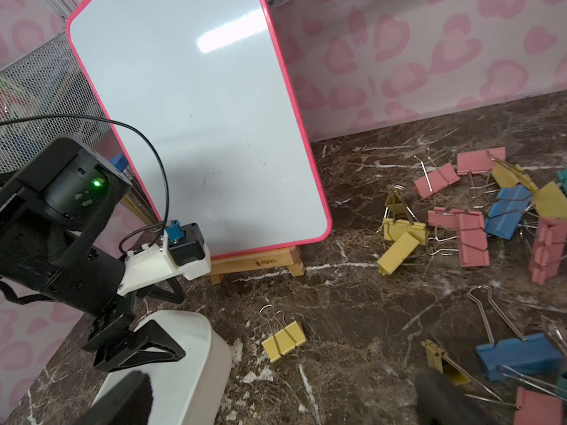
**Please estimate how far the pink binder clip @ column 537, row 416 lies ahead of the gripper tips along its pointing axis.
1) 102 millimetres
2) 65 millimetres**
2) 65 millimetres

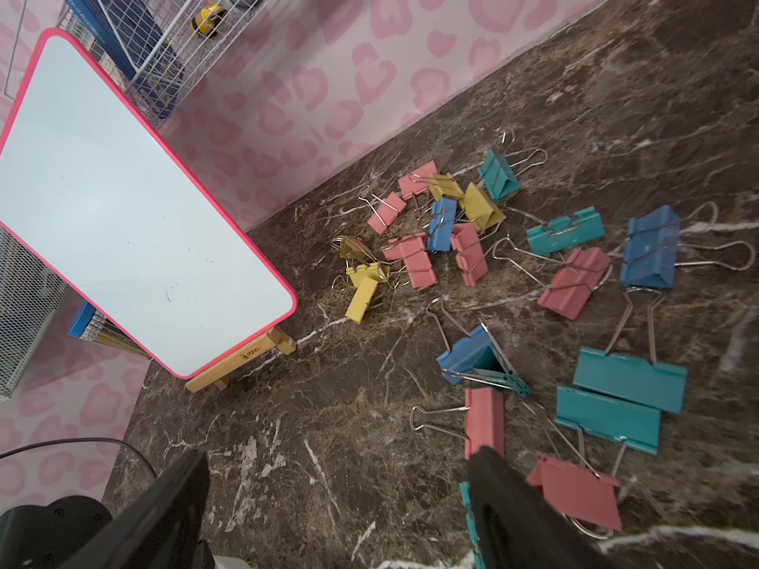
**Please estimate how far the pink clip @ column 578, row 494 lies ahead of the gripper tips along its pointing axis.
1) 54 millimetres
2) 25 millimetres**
1) 54 millimetres

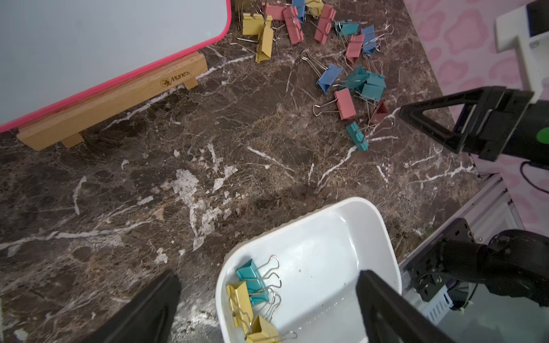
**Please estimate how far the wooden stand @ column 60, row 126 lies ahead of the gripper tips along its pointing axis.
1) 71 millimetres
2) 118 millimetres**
2) 118 millimetres

